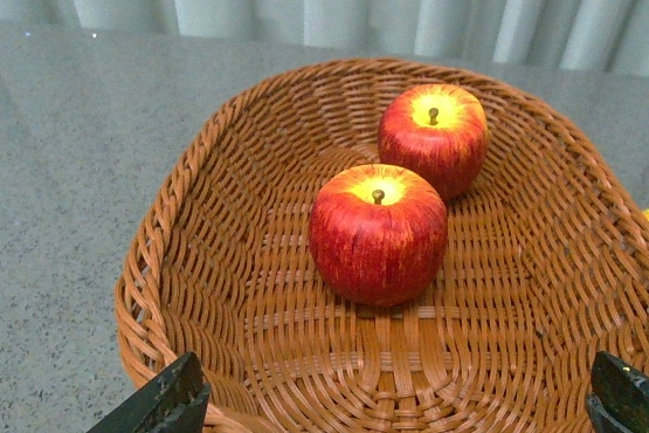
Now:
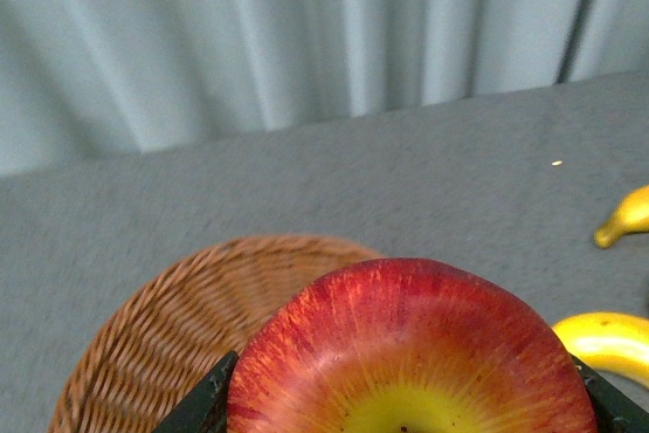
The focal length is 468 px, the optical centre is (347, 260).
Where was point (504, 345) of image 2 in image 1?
moved
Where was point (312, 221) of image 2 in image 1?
hidden
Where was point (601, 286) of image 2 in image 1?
out of view
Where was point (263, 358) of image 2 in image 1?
moved
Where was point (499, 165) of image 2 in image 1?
[630, 115]
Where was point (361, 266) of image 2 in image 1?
moved
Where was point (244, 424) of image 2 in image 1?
moved
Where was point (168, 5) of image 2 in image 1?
out of view
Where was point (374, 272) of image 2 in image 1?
moved
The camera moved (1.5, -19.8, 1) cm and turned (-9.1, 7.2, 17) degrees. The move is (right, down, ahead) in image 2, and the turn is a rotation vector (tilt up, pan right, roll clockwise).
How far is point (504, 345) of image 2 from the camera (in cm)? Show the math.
Match in image 1: it moved, so can't triangulate
Depth ≈ 7.3 cm
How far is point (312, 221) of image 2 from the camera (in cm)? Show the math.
Match in image 1: hidden, so can't triangulate
Depth ≈ 42.0 cm
